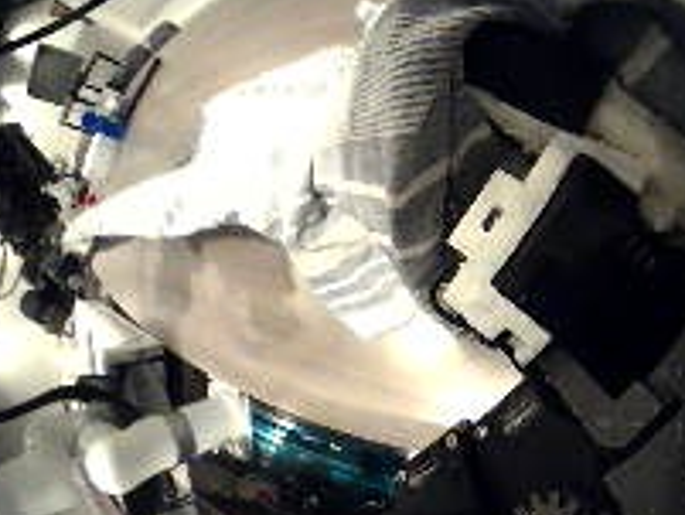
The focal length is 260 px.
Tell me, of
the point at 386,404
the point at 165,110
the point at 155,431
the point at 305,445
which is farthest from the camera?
the point at 165,110

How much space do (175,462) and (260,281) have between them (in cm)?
35.2

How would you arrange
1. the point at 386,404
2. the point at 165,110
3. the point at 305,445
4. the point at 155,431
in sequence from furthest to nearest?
the point at 165,110 > the point at 305,445 > the point at 155,431 > the point at 386,404

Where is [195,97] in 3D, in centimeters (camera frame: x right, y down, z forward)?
(-38.2, -41.5, 55.9)

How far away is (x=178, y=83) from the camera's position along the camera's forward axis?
650mm

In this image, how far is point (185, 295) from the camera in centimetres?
44.7

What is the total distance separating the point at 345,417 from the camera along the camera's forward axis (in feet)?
0.921

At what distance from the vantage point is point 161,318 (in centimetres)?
48.6

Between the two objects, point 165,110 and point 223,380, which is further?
point 165,110

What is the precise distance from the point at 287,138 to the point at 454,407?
40.5 centimetres

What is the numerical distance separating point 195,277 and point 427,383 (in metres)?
0.416

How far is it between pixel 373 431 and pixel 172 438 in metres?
0.343

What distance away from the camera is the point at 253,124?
15.62 inches

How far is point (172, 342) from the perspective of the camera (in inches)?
18.09

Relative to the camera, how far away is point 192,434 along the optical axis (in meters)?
0.354

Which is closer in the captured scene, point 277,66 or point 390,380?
point 390,380

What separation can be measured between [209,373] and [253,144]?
38.6cm

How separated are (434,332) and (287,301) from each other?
191 mm

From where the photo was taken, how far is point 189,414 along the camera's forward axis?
0.384 m

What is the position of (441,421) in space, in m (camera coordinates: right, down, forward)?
(0.104, 0.176, 0.231)

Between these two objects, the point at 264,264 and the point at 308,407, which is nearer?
the point at 308,407

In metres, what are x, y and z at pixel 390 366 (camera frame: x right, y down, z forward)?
(0.051, 0.121, 0.266)

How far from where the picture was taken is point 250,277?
0.372 metres
